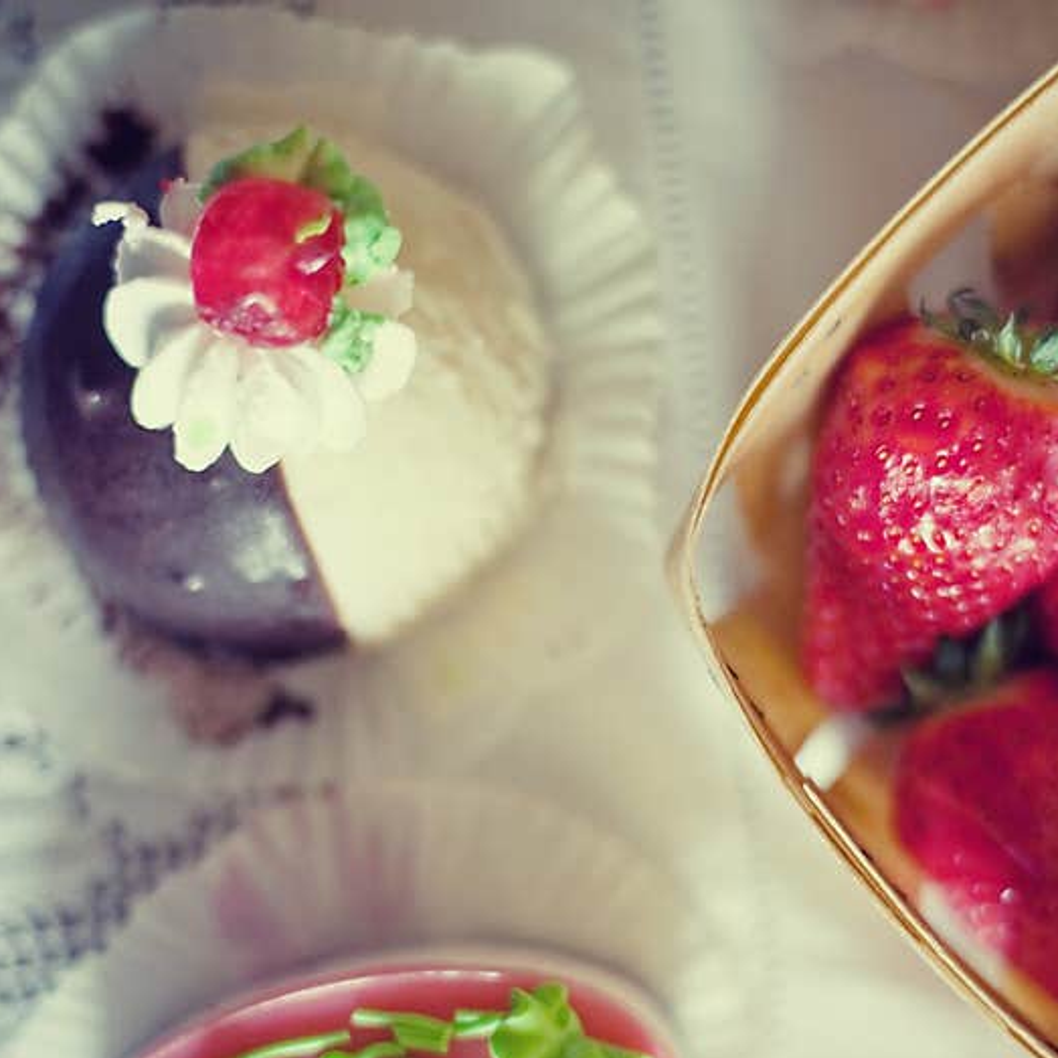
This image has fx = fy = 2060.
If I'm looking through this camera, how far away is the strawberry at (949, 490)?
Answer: 21.2 cm.
